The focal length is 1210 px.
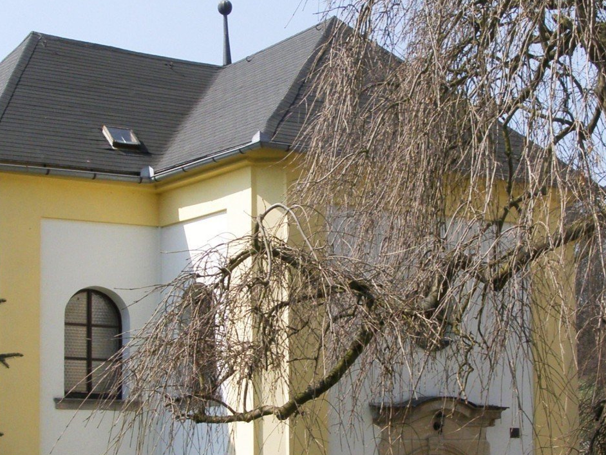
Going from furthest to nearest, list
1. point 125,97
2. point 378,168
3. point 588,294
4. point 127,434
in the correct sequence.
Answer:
point 125,97 → point 127,434 → point 378,168 → point 588,294

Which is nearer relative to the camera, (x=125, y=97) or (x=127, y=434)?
(x=127, y=434)

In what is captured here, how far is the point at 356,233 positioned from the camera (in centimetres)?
983

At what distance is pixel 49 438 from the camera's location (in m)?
17.7

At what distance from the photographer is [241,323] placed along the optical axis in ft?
27.9

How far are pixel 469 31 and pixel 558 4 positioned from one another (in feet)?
2.68

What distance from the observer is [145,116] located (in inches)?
816

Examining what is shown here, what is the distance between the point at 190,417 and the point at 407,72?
123 inches

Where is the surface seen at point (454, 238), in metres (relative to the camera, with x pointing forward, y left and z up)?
(8.86, -1.10, -0.08)

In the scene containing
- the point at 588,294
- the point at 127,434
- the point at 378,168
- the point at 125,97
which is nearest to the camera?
the point at 588,294

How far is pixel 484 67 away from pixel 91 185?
1082 centimetres

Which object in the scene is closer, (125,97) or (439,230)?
(439,230)

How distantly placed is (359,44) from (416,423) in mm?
9209

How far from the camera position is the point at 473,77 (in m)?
9.01

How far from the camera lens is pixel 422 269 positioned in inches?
352

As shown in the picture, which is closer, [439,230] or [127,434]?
[439,230]

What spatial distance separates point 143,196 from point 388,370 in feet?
37.5

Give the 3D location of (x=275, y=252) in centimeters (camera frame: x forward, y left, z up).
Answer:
(855, 20, -18)

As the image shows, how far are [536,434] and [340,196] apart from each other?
2477 millimetres

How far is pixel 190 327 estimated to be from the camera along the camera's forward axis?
842 cm

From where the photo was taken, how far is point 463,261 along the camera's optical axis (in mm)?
8606

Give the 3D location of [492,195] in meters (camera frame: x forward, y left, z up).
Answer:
(8.96, -1.39, 0.23)

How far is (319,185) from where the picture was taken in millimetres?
9972
